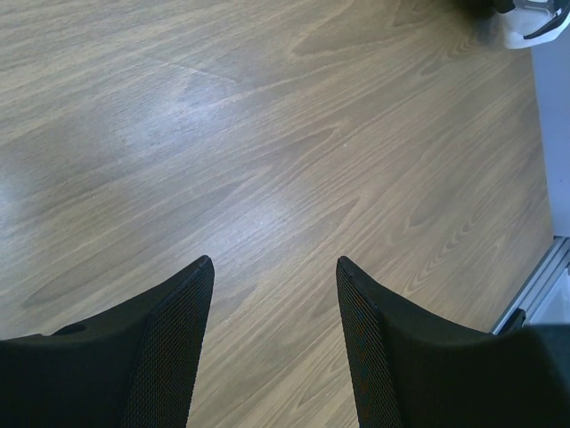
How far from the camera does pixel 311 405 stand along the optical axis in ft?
1.092

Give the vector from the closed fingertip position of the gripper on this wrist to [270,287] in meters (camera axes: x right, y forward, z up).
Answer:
(-0.008, 0.144, -0.039)

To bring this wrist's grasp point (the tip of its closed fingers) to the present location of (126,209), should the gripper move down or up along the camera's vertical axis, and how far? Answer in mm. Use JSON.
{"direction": "up", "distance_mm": 25}

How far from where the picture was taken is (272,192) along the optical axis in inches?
11.26

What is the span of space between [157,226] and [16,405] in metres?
0.197

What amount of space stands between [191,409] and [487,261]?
0.450 meters

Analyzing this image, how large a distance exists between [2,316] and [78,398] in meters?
0.184

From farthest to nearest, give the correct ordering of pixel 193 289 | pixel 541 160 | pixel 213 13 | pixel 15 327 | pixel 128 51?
1. pixel 541 160
2. pixel 213 13
3. pixel 128 51
4. pixel 15 327
5. pixel 193 289

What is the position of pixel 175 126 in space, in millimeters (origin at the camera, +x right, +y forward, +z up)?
(-76, 237, 63)

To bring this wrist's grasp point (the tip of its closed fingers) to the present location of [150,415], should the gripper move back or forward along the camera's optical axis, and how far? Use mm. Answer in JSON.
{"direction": "back", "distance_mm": 68}

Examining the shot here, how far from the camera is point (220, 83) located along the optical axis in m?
0.252

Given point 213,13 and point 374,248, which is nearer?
point 213,13

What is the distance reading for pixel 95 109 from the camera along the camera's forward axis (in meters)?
0.209

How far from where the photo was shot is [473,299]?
49.5 centimetres

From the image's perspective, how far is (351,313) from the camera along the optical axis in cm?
11.1

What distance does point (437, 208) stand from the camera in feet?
1.389

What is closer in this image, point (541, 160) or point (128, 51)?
point (128, 51)

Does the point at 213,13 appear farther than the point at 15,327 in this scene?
Yes

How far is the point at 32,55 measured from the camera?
0.621 feet

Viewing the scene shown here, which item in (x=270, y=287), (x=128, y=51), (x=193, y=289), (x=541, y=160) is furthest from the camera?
(x=541, y=160)

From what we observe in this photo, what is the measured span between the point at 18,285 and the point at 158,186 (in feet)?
0.318

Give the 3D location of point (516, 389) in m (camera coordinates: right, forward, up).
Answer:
(0.024, 0.036, -0.018)

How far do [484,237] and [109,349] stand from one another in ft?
1.768

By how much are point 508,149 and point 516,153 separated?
1.04 inches

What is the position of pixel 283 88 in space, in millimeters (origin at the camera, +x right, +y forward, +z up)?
(-3, 283, 105)

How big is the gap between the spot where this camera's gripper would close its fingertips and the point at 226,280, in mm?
130

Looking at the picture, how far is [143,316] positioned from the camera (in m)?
0.083
